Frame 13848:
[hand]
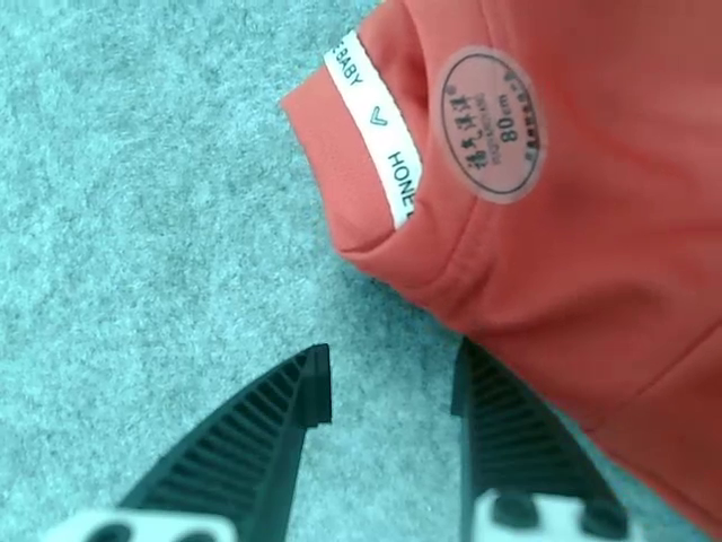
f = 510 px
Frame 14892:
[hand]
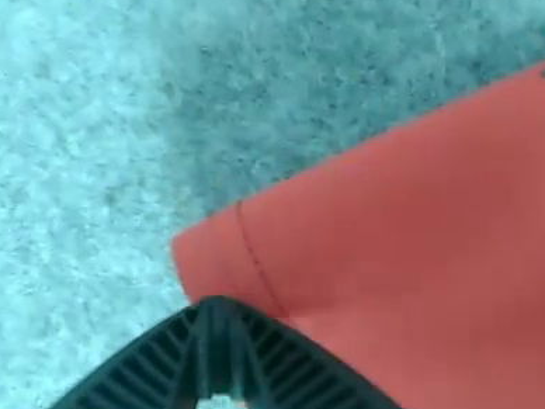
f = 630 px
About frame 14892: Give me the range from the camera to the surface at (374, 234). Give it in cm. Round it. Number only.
13
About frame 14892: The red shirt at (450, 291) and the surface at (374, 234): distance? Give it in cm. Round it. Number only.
2
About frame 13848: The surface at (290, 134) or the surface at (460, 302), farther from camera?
surface at (290, 134)
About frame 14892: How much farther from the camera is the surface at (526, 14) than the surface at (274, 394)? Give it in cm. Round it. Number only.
3
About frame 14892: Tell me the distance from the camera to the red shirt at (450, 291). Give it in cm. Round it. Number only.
13
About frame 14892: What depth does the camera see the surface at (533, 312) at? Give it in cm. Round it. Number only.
13
